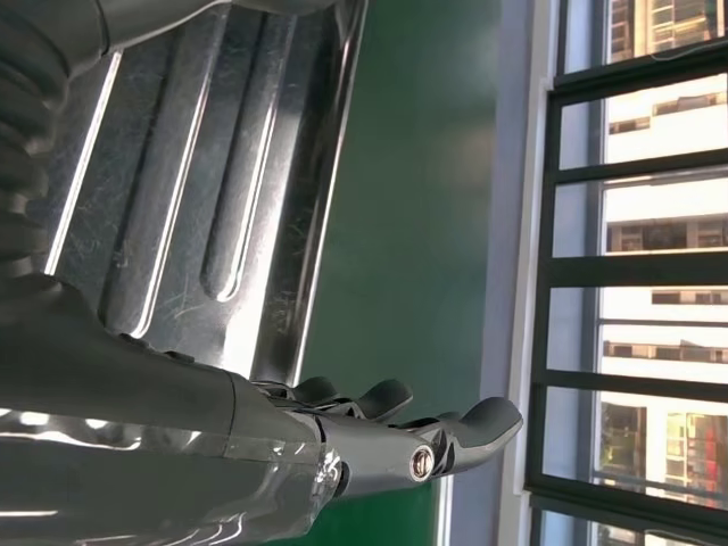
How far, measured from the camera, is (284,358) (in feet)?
0.926

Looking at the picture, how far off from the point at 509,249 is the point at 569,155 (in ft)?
2.775

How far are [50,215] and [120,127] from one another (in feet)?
0.166

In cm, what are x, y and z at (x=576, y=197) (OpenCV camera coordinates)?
(137.1, -48.9, 310.5)

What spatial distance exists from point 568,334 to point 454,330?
2.622m

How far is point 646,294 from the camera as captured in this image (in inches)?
108.93

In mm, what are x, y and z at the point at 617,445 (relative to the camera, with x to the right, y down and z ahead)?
(1438, 979, 2696)

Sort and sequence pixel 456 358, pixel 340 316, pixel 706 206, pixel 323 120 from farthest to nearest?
pixel 706 206, pixel 456 358, pixel 340 316, pixel 323 120

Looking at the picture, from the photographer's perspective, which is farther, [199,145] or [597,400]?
[597,400]

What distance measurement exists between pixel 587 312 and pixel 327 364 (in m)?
2.865

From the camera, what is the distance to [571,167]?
122.93 inches

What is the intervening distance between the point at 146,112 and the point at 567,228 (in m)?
3.160

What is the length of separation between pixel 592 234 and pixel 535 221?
1.372 feet

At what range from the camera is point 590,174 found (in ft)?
10.025

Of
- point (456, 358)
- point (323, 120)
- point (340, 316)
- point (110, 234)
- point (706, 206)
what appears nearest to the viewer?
point (110, 234)

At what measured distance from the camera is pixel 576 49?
126.19 inches

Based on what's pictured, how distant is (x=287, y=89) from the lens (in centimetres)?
29.7

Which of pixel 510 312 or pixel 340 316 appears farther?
pixel 510 312

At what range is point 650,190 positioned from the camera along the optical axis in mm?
2892

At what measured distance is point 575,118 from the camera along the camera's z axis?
3.191m

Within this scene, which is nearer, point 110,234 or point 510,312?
point 110,234

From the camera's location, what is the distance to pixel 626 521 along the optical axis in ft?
8.141

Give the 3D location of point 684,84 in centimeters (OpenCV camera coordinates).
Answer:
(193.7, -114.0, 286.7)
